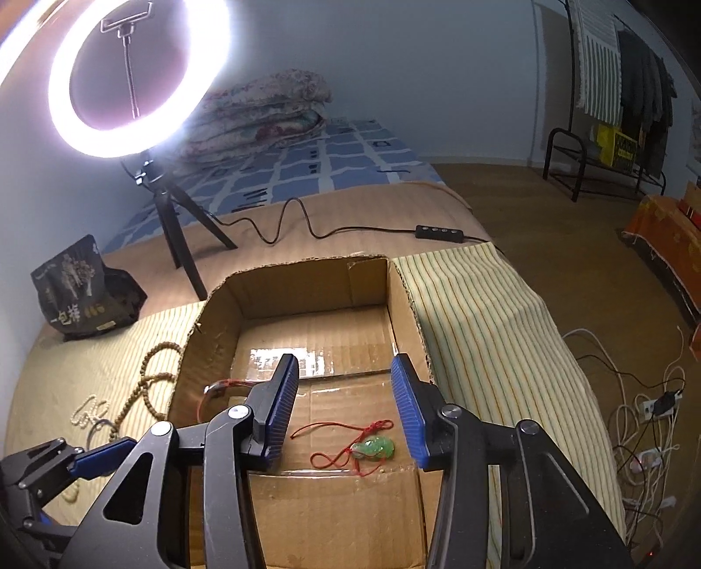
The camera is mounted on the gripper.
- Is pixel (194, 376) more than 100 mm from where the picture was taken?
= yes
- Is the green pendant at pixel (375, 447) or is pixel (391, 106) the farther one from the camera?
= pixel (391, 106)
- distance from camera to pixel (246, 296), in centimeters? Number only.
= 25.8
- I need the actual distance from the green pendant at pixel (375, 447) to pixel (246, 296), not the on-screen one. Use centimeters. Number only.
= 18.4
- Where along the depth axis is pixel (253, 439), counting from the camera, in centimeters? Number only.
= 6.8
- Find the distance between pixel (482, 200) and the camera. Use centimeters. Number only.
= 110.8
